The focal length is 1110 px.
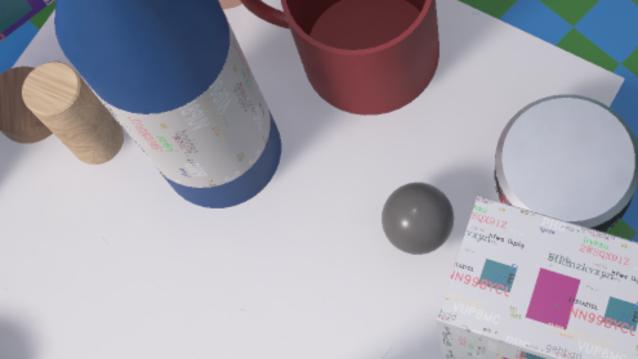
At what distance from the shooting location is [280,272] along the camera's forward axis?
2.203ft

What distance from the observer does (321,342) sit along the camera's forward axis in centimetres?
65.3

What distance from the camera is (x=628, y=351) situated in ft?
1.54

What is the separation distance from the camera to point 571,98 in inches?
25.40

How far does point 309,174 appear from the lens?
69.0 cm

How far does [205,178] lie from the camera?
0.64 metres

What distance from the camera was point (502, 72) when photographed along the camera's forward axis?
69.5 centimetres

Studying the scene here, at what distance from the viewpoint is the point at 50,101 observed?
2.089 ft

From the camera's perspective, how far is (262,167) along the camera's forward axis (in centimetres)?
66.8
